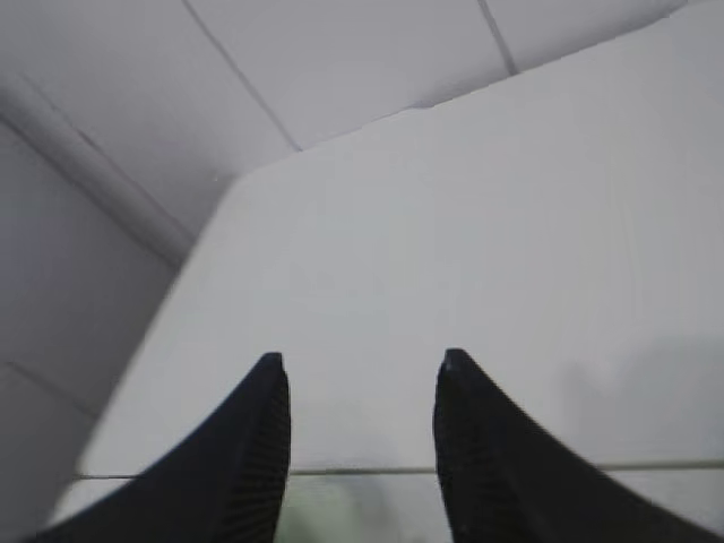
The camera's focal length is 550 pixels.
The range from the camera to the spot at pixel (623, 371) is 39.1cm.
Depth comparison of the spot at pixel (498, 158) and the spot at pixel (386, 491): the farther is the spot at pixel (498, 158).
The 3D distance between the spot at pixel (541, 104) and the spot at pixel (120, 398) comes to 65.4cm.
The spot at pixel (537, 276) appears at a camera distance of 49.2cm.
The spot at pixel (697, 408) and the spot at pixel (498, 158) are 37.0cm apart.
